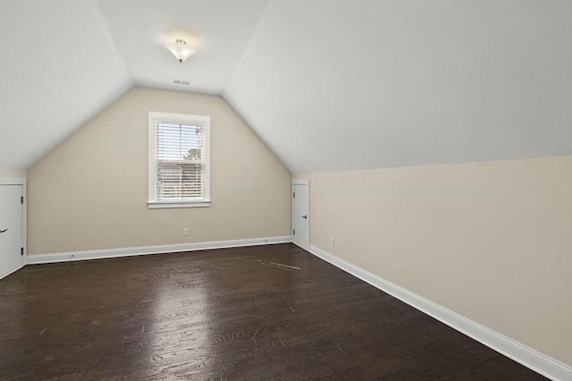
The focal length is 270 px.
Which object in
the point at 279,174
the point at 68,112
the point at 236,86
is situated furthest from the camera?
the point at 279,174

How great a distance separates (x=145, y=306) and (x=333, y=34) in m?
2.89

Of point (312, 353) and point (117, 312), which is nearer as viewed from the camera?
point (312, 353)

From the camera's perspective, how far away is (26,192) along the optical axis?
3801 mm

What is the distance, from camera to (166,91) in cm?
449

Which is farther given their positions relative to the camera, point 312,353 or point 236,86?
point 236,86

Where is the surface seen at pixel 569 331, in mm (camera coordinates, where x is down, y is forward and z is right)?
(810, 1582, 1631)

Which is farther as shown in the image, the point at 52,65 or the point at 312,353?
the point at 52,65

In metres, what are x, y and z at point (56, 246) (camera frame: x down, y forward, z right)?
(0.83, 3.94, -3.40)

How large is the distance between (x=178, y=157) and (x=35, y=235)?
7.52ft

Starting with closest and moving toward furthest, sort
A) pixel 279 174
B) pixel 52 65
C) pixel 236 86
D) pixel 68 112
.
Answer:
pixel 52 65
pixel 68 112
pixel 236 86
pixel 279 174

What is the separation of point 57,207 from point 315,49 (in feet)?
13.9

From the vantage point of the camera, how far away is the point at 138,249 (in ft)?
14.3

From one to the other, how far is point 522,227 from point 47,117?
177 inches

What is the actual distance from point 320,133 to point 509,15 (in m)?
2.17

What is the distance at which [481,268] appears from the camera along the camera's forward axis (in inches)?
81.0

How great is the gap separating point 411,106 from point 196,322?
2.48 metres

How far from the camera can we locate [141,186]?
438 cm

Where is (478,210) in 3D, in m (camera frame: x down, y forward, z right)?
(0.15, 2.08, 1.46)

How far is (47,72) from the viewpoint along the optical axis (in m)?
2.40

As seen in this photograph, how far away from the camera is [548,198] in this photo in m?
1.68

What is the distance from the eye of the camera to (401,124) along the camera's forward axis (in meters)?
2.32

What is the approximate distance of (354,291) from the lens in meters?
2.96
